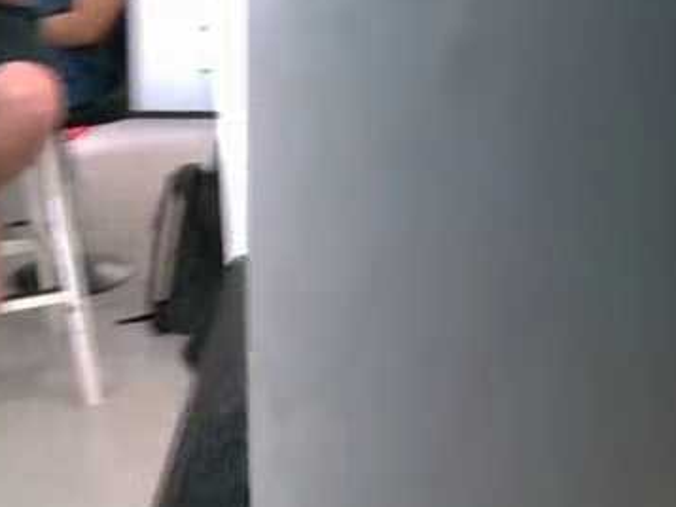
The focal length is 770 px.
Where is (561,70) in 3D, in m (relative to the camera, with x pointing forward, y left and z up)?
(0.035, -0.010, 0.008)

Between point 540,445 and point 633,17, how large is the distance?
23mm

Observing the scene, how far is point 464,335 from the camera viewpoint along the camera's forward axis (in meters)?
0.041

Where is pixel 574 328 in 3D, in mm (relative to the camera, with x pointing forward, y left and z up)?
(38, -12, -4)

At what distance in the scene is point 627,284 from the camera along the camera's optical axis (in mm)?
36

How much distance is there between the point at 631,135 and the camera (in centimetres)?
3.3

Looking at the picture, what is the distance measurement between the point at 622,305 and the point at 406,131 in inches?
0.54

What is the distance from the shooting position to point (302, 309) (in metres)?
0.048

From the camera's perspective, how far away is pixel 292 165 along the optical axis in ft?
0.158

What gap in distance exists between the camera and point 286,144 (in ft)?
0.157

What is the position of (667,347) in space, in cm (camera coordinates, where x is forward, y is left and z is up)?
(3.6, -1.6, -0.5)

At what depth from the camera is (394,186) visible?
0.134 ft

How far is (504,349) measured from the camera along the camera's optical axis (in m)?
0.040

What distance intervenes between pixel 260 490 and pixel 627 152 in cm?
3.4

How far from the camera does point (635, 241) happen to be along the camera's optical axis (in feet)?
0.115
